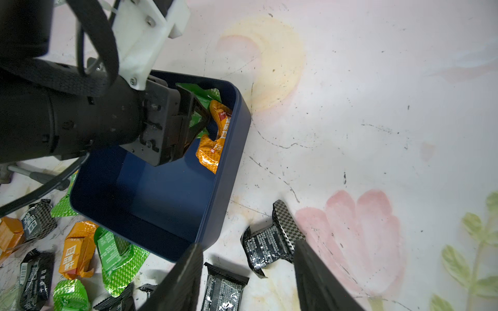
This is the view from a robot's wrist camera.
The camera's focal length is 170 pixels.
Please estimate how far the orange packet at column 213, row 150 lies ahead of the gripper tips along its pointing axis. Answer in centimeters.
about 12.9 centimeters

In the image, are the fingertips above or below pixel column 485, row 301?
above

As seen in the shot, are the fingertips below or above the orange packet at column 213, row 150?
below

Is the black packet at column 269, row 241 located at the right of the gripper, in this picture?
yes

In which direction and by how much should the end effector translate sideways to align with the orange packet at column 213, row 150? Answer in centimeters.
4.2 centimeters left

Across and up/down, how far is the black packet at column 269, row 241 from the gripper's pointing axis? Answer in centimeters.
2.4 centimeters right, 7.9 centimeters down

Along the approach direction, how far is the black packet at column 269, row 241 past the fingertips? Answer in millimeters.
about 68 millimeters

